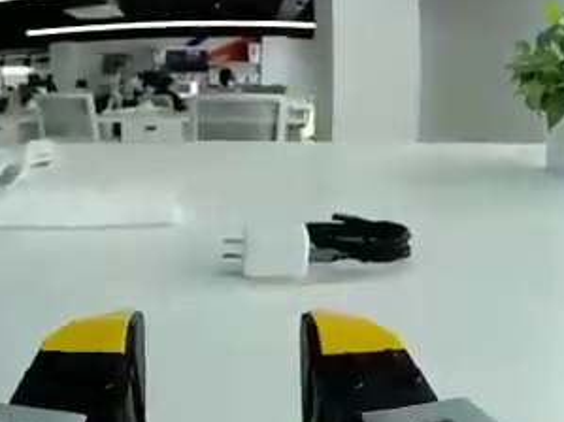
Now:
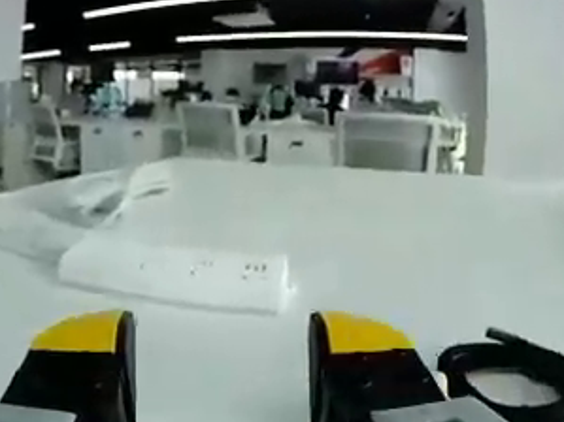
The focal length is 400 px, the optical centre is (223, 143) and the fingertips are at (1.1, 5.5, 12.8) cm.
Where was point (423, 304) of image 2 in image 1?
[304, 244]
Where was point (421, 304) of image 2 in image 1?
[302, 244]
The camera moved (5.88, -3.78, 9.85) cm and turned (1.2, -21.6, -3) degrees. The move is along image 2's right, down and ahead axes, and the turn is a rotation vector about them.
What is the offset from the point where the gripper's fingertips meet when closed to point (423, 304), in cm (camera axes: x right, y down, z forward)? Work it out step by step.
Match in image 1: (304, 244)
Lens distortion: too large to triangulate
Depth by eye ≈ 29.7 cm
Right of the camera ≈ 17.4 cm
Down from the camera ≈ 14.0 cm
From the fingertips = (right, down, depth) - fingertips = (17.4, 14.0, 29.7) - (1.1, 5.5, 12.8) = (16.3, 8.5, 16.9) cm
Would closing now pinch that exact spot? no
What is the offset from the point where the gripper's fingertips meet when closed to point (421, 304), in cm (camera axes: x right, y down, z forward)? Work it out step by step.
Match in image 1: (302, 244)
Lens distortion: too large to triangulate
Depth by eye ≈ 29.7 cm
Right of the camera ≈ 17.2 cm
Down from the camera ≈ 14.0 cm
From the fingertips = (right, down, depth) - fingertips = (17.2, 14.0, 29.7) - (1.1, 5.5, 12.8) = (16.1, 8.5, 16.9) cm
Would closing now pinch that exact spot? no
